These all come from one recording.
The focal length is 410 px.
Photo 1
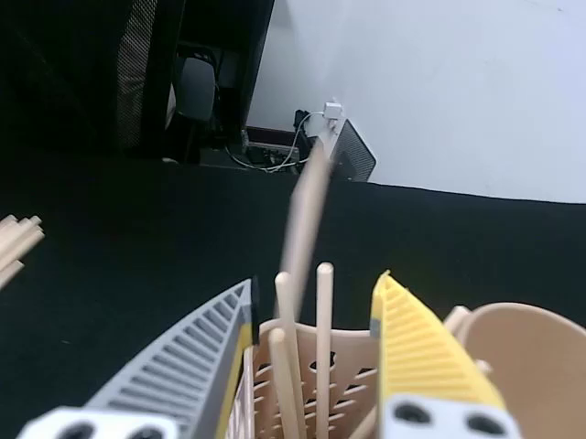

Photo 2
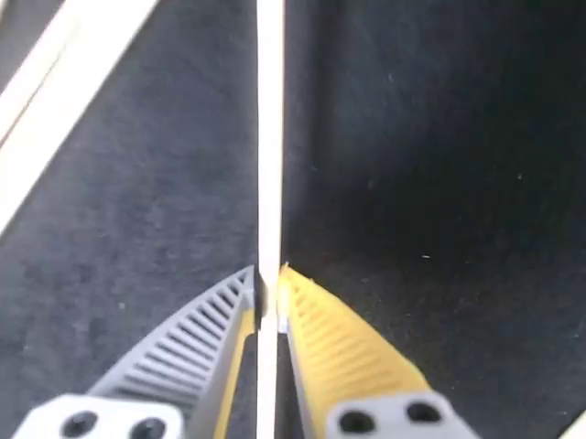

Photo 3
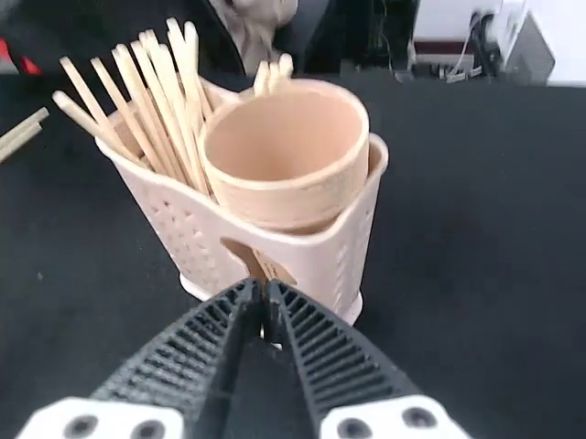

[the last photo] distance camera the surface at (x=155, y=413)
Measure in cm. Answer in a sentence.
From where the picture was taken, the surface at (x=155, y=413) is about 7.5cm away.

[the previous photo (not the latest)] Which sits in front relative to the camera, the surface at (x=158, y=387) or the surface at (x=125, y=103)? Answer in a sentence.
Looking at the surface at (x=158, y=387) and the surface at (x=125, y=103), the camera sits closer to the surface at (x=158, y=387).

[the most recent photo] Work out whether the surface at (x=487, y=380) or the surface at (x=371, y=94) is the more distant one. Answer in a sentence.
Depth comparison of the surface at (x=487, y=380) and the surface at (x=371, y=94): the farther is the surface at (x=371, y=94).

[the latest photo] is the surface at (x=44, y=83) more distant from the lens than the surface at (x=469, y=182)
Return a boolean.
true

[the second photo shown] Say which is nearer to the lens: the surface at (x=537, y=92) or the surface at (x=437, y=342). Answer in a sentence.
Of the two, the surface at (x=537, y=92) and the surface at (x=437, y=342), the one nearest the camera is the surface at (x=537, y=92).

